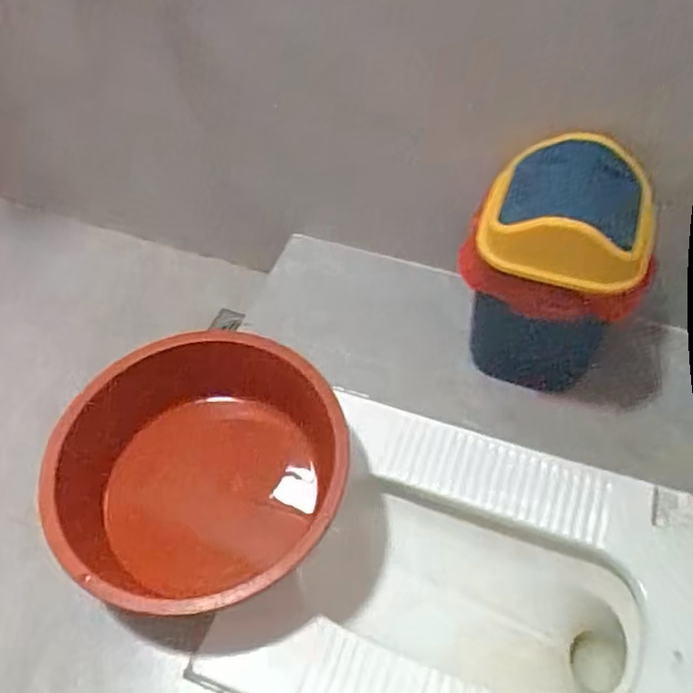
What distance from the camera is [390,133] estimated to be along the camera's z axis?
1.05 metres

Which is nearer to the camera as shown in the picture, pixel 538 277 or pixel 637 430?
pixel 538 277

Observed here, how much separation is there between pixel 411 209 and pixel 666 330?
479mm

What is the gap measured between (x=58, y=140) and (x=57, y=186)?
121mm

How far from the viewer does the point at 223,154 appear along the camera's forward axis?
1210 mm

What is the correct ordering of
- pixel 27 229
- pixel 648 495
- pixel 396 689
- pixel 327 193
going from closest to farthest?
pixel 396 689 < pixel 648 495 < pixel 327 193 < pixel 27 229

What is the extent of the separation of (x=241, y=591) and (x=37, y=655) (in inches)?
15.48

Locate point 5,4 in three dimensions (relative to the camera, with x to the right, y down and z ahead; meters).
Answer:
(-0.570, -0.573, 1.086)

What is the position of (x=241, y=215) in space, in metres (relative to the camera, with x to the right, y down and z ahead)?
(-0.214, -0.268, 1.325)

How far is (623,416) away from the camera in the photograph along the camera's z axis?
3.312 ft

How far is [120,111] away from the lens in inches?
47.80

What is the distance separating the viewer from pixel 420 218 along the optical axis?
1195 mm

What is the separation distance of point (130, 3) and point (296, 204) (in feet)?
1.48

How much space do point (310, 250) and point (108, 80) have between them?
46.7 centimetres

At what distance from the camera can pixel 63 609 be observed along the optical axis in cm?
96.3

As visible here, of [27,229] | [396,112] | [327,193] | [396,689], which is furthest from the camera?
[27,229]

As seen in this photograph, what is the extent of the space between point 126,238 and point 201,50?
570mm

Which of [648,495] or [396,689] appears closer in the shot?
[396,689]

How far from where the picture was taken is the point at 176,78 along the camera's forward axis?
107.2 cm

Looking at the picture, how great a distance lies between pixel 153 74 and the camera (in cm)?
109.2

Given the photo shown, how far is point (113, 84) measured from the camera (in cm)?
115.8

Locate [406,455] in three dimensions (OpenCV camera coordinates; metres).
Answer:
(0.090, 0.165, 0.977)

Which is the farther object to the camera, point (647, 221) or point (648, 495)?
point (648, 495)
